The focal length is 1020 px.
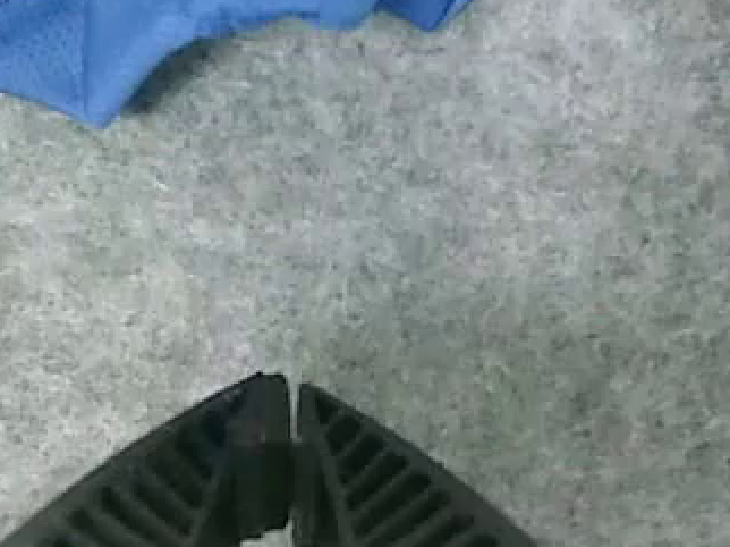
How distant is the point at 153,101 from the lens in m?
0.142

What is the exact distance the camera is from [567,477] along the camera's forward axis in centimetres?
13.6

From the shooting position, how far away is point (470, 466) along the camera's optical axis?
137 millimetres

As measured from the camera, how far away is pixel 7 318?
0.142 m

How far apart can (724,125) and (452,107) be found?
3.7 centimetres

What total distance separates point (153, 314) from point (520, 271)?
5.1cm

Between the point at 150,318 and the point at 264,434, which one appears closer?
the point at 264,434

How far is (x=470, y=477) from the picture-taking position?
13.7 centimetres

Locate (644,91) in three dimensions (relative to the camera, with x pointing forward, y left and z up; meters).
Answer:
(0.139, -0.038, 0.025)

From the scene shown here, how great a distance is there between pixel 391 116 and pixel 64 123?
46mm

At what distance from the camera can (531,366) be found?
13.7 cm

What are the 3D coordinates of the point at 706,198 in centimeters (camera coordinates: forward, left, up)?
(13.7, -4.6, 1.0)

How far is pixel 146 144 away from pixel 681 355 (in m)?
0.078

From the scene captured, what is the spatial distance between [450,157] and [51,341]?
2.38 inches

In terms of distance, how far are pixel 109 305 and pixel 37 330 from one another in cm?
1.1

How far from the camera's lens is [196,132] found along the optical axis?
0.142 meters

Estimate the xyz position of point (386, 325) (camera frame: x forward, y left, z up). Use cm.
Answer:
(13.9, -0.3, -0.7)

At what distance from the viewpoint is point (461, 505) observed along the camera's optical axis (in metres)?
0.107

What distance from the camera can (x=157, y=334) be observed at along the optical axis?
0.461 feet
